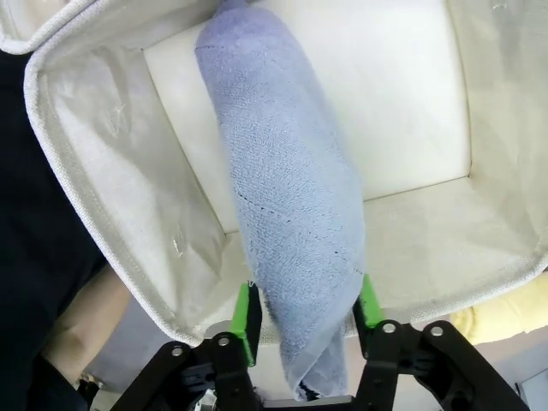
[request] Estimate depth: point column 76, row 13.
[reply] Point column 76, row 13 is at a depth of 9.4 cm.
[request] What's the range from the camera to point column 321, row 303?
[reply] Judging by eye, point column 321, row 303 is 11.7 cm from the camera.
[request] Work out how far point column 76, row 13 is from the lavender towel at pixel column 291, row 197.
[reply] The straight-line distance between point column 76, row 13 and the lavender towel at pixel column 291, row 197 is 12.2 cm.
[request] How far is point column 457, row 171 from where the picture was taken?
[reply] The distance from the camera to point column 457, row 171 comes out to 25.6 cm.
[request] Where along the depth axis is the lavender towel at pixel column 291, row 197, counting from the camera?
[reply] The lavender towel at pixel column 291, row 197 appears at a camera distance of 12.2 cm.
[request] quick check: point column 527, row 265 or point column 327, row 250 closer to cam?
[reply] Of point column 527, row 265 and point column 327, row 250, the camera is closer to point column 327, row 250.
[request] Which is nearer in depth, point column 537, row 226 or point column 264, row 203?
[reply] Of point column 537, row 226 and point column 264, row 203, the one in front from the camera's view is point column 264, row 203.
